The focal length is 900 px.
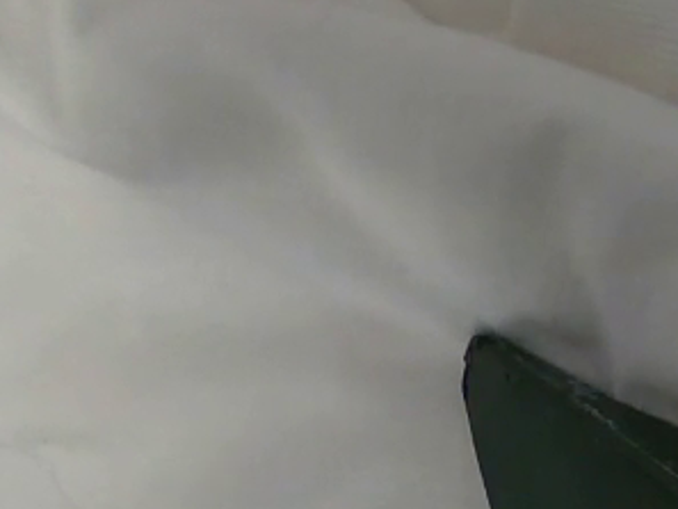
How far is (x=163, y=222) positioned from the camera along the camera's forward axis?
0.20 metres

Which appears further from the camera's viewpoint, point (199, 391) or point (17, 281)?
point (17, 281)

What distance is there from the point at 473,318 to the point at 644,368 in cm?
3.2

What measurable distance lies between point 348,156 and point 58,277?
117 millimetres

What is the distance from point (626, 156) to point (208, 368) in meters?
0.12

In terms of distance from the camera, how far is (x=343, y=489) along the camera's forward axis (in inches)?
7.57

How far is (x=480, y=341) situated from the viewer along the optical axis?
15.1 cm

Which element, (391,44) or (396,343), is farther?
(396,343)

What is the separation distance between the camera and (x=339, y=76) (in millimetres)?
150

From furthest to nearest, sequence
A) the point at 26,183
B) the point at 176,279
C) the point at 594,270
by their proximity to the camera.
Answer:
the point at 26,183
the point at 176,279
the point at 594,270

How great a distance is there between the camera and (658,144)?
118 millimetres

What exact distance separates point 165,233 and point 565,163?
0.10 m

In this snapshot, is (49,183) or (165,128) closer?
(165,128)

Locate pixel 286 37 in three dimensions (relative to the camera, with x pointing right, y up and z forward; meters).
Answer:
(-0.010, 0.037, 0.154)

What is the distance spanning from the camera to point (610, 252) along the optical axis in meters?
0.13

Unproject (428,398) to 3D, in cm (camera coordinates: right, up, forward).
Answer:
(1.5, -2.7, 16.9)

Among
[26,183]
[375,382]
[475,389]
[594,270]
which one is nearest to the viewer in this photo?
[594,270]

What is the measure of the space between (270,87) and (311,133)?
0.038 feet

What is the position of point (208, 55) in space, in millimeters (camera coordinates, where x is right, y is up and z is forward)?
(-25, 37, 166)

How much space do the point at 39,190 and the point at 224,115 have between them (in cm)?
8.1

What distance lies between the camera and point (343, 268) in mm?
168

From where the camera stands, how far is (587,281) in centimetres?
13.1

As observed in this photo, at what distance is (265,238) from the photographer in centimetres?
17.9
